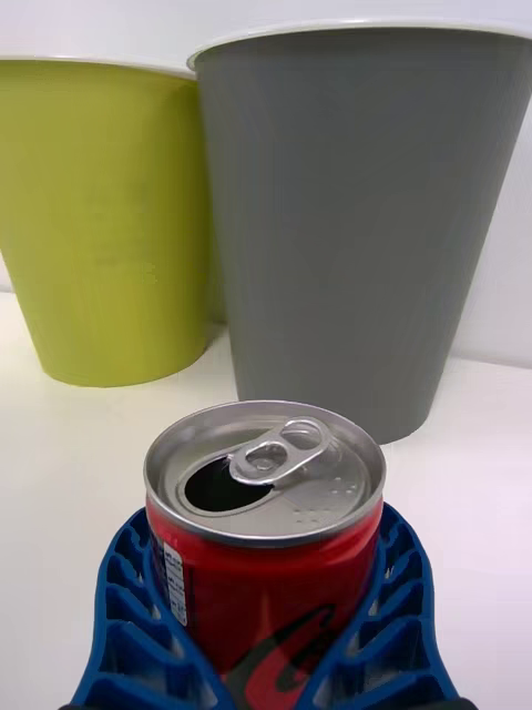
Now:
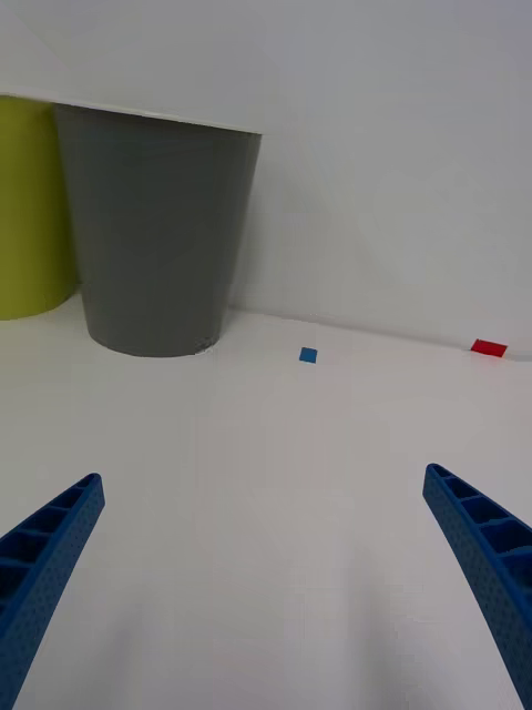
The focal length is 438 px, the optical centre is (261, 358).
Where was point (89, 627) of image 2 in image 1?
out of view
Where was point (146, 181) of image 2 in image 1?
[360, 160]
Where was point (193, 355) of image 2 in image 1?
[402, 443]
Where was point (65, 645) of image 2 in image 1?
out of view
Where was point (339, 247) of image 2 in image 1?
out of view
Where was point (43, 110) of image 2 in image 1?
[181, 86]
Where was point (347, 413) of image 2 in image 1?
out of view
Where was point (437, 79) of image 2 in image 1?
out of view
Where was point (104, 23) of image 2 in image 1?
out of view
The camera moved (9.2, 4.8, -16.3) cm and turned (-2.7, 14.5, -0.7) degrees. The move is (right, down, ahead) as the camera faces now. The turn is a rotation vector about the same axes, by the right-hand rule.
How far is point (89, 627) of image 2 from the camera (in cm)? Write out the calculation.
In image 1: out of view, so can't triangulate
Estimated depth ~ 21.2 cm
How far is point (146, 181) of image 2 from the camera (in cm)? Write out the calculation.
In image 1: (360, 160)
Lens distortion: small
With the camera's turn undone = (360, 160) rotated by (2.7, -14.5, 0.7) degrees = (251, 140)
Shift in x = 251 - 146 = 105 px
Pixels from centre = 251 - 261 = -10 px
Depth = (focal length * move right - pixels from centre * move ahead) / shift = (438 * 9.2 - (-10) * (-16.3)) / 105 = (4029.6 - 163) / 105 = 3866.6 / 105 = 36.8 cm
